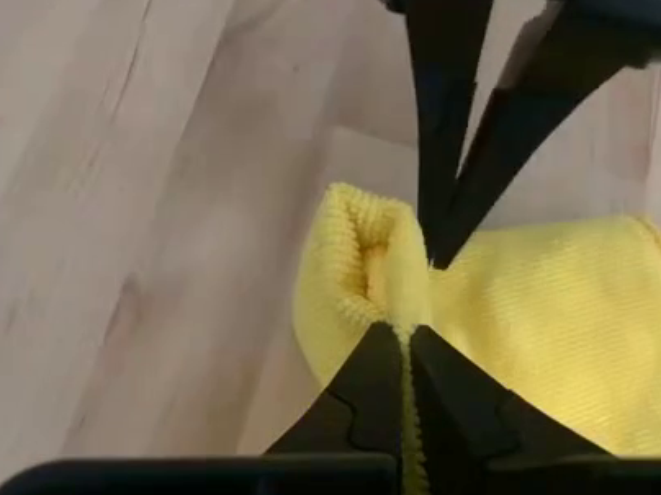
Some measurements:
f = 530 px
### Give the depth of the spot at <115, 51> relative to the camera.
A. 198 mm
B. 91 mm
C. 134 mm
A

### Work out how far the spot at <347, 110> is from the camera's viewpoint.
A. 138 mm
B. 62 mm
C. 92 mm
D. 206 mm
D

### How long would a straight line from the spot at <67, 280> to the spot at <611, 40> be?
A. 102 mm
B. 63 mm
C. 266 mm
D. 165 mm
D

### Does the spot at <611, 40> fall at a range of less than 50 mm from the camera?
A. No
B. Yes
A

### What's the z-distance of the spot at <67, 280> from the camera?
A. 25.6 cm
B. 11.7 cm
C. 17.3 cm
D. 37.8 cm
C

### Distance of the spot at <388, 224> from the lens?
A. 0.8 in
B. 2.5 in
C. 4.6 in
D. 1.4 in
C

